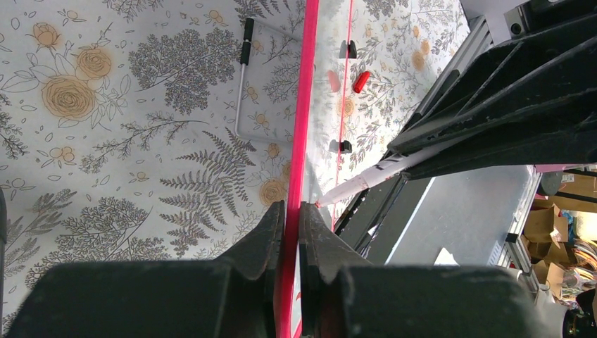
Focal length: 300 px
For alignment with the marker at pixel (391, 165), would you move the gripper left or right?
right
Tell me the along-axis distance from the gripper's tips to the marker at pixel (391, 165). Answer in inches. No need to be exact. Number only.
1
